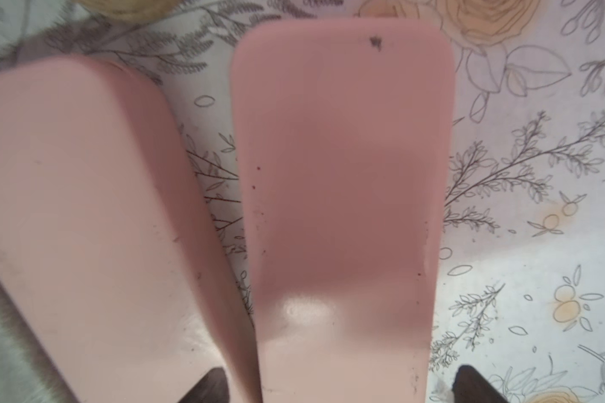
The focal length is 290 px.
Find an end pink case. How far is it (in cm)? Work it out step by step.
Position in the image: (342, 192)
Endpoints: (246, 241), (440, 241)
Apparent size = 440 − 246 = 194 px
Real size ≈ 6.3 cm
Distance from the camera = focal length × real size / apparent size = 290 × 6.3 / 194 = 9.4 cm
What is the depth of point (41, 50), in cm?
10.1
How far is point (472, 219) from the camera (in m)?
0.122
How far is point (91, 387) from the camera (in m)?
0.110
